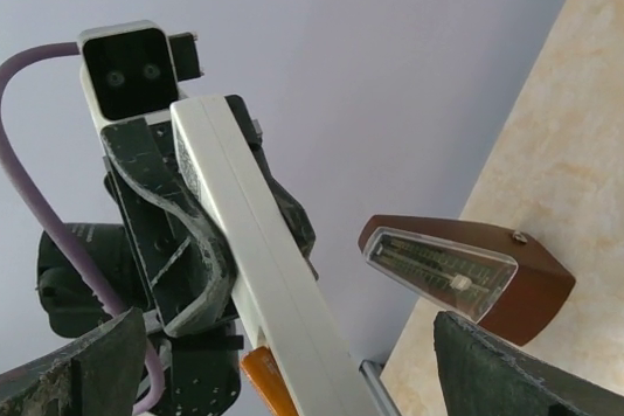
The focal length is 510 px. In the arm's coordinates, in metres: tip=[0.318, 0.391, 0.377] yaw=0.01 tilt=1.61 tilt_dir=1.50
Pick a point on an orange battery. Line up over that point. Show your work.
Orange battery: at (260, 366)
Going straight down, the gripper lands at: (289, 319)
Offset right in the image ≈ -0.012 m
Offset up in the image ≈ -0.010 m
Image right, in the arm's axes = (cos(yaw), sin(yaw)) = (cos(0.01), sin(0.01)) = (1.000, 0.010)
Image up, in the arm's axes = (-sin(yaw), cos(yaw)) = (-0.010, 1.000)
Move = offset right * image right + offset up * image up = -0.012 * (1.000, 0.010) + (-0.010) * (-0.010, 1.000) = (-0.012, -0.010) m
Target = tip + move = (0.318, 0.391) + (-0.012, -0.010) = (0.306, 0.381) m
Length of the move = sqrt((-0.012)^2 + (-0.010)^2) = 0.016 m
Lined up before moving (within 0.02 m)? 0.016 < 0.02, so yes
